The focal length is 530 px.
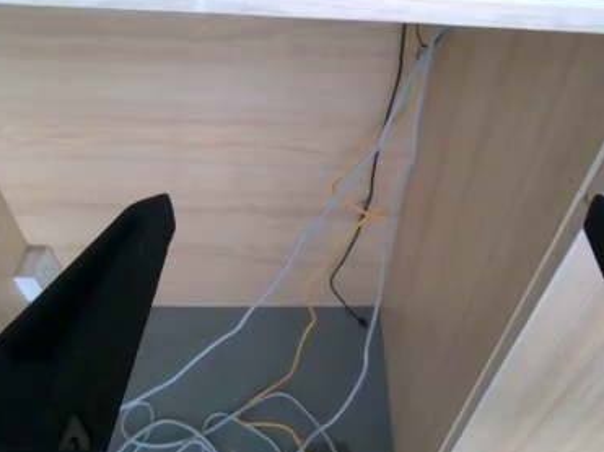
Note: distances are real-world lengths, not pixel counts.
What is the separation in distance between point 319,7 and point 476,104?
0.447 m

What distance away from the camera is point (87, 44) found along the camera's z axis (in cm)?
93.6

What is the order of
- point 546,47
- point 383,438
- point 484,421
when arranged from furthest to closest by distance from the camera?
point 383,438
point 484,421
point 546,47

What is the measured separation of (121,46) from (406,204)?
59.6cm

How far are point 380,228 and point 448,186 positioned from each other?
402 millimetres

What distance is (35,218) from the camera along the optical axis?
1.228m

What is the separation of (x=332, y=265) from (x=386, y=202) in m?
0.244

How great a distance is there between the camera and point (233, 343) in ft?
4.528

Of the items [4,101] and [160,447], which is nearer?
[4,101]

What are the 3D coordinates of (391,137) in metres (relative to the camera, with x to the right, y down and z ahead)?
(0.174, -0.167, 1.029)

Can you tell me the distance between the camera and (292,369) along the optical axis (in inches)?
52.39

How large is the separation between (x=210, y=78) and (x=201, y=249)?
1.484 ft

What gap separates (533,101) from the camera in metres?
0.542

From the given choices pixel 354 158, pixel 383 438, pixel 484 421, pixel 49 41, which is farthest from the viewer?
pixel 383 438

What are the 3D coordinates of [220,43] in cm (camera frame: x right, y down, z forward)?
(-13.1, -30.3, 92.5)

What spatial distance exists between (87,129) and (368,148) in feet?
1.738

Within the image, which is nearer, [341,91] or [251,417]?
[341,91]

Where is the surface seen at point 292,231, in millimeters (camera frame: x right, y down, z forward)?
(-16, 15, 1239)

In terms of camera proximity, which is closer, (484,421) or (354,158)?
(484,421)

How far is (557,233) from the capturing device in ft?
1.609

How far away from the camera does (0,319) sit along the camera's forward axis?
118.1 centimetres

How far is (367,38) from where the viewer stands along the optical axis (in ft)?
2.957

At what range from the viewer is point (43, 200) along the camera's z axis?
1192 mm
